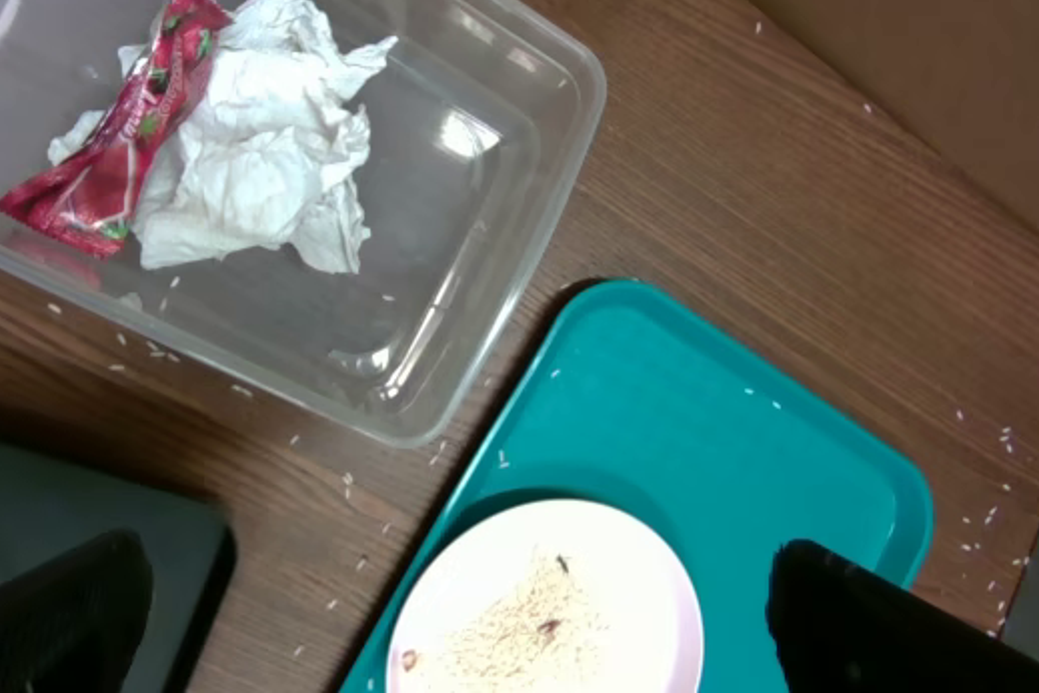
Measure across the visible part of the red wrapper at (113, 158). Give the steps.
Physical span ≈ 12.9 cm
Edge pixels: (50, 235), (229, 17)
Span in pixels = √((229 - 50)² + (235 - 17)²) = 282 px
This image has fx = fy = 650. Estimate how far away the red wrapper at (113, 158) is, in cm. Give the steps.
Depth = focal length · physical span / span in pixels = 650 · 12.9 / 282 = 29.7 cm
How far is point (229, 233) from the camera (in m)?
0.30
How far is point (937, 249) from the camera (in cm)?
44.5
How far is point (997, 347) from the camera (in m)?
0.46
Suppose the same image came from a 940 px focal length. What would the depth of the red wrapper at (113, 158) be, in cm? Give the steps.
Depth = focal length · physical span / span in pixels = 940 · 12.9 / 282 = 43.0 cm
